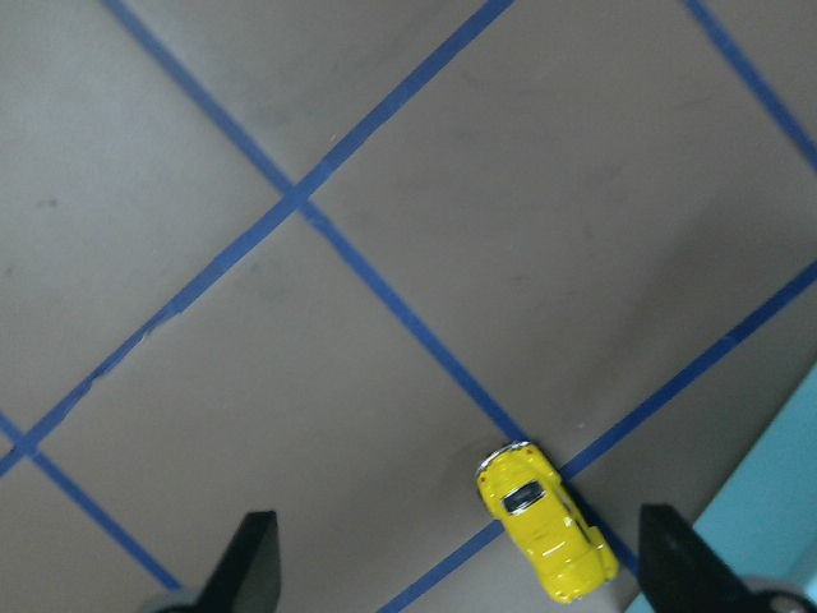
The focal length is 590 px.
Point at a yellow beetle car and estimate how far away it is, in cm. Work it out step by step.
Location: (524, 492)
Edge pixels: (496, 452), (592, 589)
Size in the image = √((592 − 496)² + (589 − 452)²) = 167 px
Actual size ≈ 10.2 cm
Depth = focal length × actual size ÷ size in the image = 590 × 10.2 ÷ 167 = 36.0 cm
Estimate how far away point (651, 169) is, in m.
0.347
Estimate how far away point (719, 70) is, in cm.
33.6
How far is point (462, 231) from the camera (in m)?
0.356
